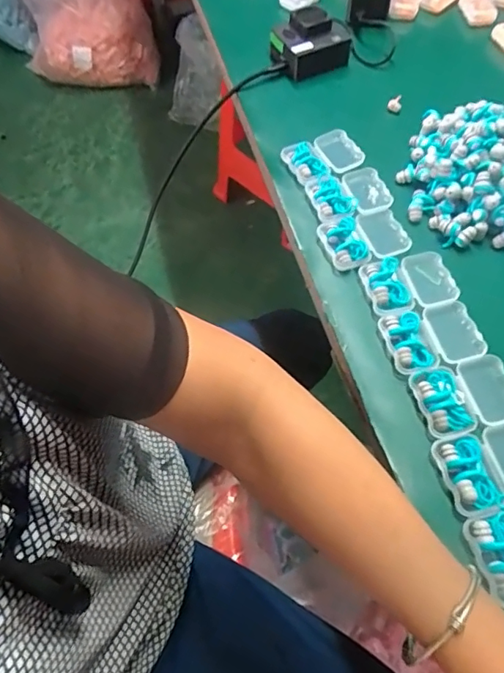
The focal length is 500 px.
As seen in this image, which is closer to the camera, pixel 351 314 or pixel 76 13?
pixel 351 314

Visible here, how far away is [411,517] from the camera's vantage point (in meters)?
0.274

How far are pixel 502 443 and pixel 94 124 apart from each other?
183.9 centimetres

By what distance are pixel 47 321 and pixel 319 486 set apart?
0.164m

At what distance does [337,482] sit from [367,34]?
62.1 centimetres

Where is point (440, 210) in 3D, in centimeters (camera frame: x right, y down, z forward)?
(18.1, -12.1, 48.5)

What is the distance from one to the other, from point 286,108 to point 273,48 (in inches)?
3.81

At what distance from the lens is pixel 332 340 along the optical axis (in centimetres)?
43.8

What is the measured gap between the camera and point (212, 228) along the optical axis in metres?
1.556

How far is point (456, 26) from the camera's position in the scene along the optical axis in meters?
0.671

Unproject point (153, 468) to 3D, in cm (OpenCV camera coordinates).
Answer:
(-8.8, 11.8, 44.9)

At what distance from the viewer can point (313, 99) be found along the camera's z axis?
613mm

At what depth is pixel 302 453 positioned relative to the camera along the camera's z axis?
0.281 meters

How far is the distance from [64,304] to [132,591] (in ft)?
0.807

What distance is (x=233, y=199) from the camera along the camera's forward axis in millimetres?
1528

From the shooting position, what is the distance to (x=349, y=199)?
0.494m

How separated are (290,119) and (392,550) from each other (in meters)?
0.490

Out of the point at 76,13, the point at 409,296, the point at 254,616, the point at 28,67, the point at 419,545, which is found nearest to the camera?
the point at 419,545

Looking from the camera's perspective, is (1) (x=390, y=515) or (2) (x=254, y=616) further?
(2) (x=254, y=616)

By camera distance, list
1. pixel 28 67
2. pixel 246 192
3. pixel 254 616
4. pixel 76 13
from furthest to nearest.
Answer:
pixel 28 67 → pixel 76 13 → pixel 246 192 → pixel 254 616

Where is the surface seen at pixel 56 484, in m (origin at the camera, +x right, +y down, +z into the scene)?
(-0.109, 0.083, 0.282)

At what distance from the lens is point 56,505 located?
0.283m

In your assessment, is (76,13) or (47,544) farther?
(76,13)
